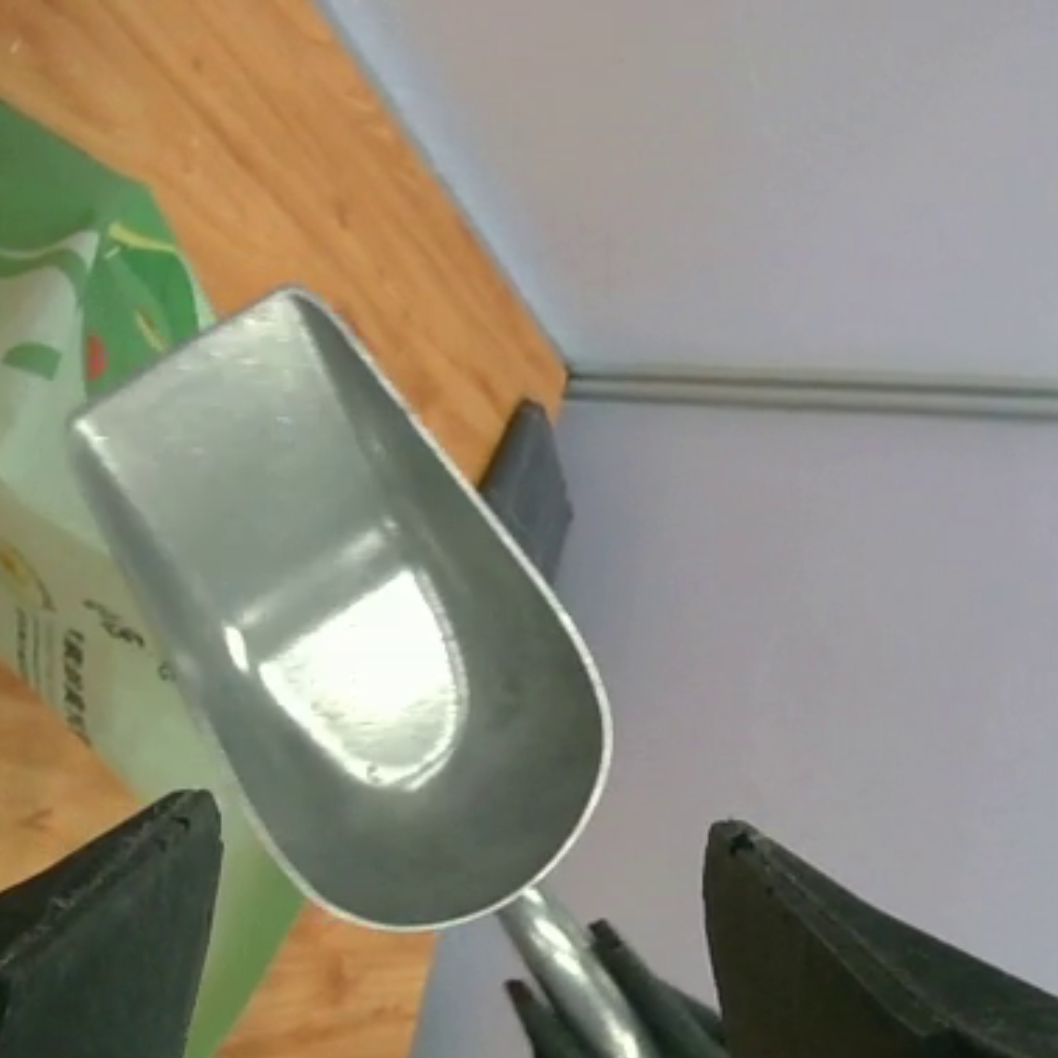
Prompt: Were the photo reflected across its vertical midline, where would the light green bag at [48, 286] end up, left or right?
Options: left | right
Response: right

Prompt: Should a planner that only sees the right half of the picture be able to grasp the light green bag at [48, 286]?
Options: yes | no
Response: no

